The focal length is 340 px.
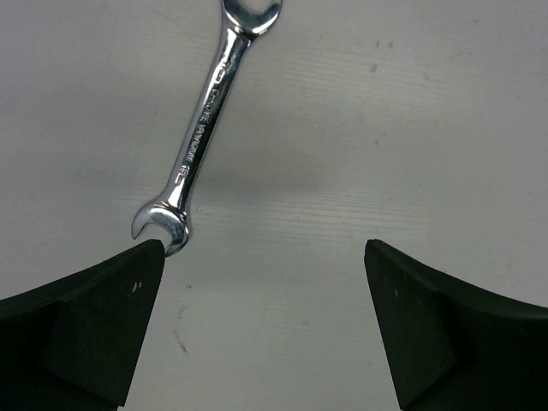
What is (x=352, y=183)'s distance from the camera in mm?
223

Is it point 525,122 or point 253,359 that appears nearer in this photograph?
point 525,122

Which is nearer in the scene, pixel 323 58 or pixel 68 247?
pixel 323 58

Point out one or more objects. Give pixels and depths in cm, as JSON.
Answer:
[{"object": "bare table", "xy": [411, 103], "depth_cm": 20.9}]

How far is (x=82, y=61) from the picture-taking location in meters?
0.191

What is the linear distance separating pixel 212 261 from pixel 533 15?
0.824 ft

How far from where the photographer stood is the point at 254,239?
0.759 ft

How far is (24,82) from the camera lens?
0.634ft

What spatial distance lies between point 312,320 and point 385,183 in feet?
0.381

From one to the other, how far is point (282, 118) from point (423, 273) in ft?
0.451

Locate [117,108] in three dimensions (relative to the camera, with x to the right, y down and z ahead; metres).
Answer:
(-0.096, -0.061, 0.200)

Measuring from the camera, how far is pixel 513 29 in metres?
0.199

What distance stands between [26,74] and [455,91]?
0.845 feet

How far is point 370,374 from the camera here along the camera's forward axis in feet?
0.900

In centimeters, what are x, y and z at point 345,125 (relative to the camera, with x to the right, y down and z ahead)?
(4.4, -5.3, 21.1)

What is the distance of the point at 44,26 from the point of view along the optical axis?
18.5 cm

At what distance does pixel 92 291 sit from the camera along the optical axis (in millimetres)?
93

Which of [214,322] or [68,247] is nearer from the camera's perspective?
[68,247]
